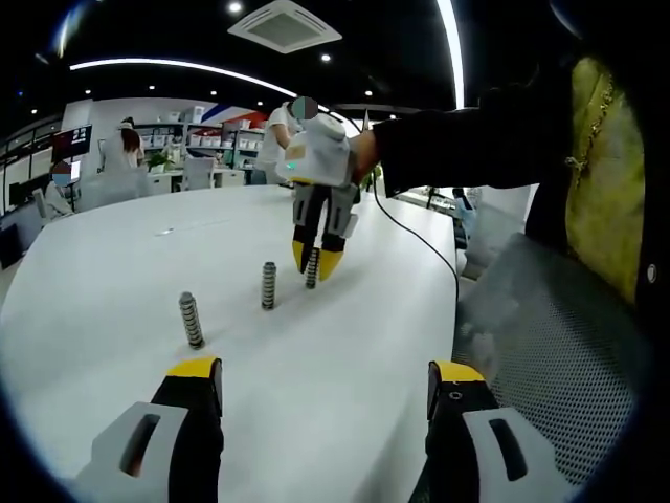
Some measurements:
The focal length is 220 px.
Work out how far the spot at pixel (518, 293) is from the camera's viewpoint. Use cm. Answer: 20.8
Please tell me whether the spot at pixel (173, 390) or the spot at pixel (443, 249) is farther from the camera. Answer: spot at pixel (443, 249)
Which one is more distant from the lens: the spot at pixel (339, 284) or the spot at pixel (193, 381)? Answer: spot at pixel (339, 284)
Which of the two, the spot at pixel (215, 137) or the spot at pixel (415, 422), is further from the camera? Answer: spot at pixel (215, 137)
